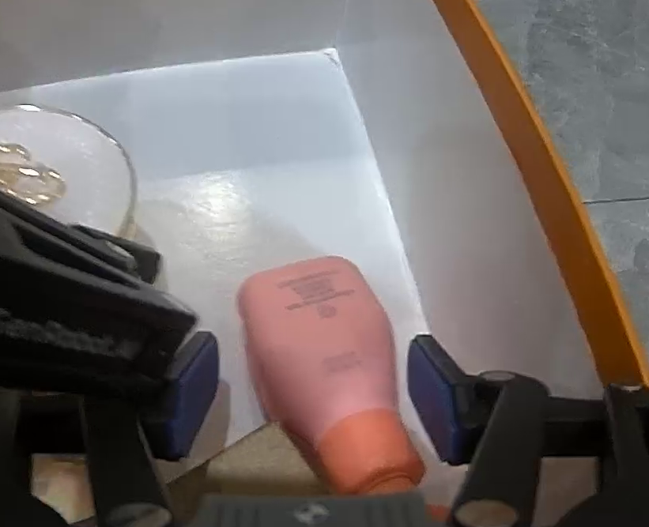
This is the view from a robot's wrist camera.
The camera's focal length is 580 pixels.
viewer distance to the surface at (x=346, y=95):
11in.
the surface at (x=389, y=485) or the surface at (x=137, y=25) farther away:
The surface at (x=137, y=25).
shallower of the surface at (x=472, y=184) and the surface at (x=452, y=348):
The surface at (x=472, y=184).
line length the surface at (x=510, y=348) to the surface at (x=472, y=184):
2in.
